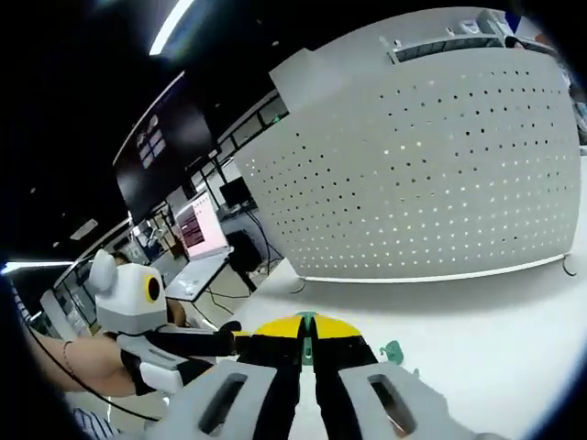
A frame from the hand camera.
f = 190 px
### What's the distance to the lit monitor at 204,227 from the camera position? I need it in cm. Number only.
69.1

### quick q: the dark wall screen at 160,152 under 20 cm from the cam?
no

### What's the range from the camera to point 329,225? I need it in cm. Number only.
37.9

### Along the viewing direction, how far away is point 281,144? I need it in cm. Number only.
33.5

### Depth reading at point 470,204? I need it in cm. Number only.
21.2

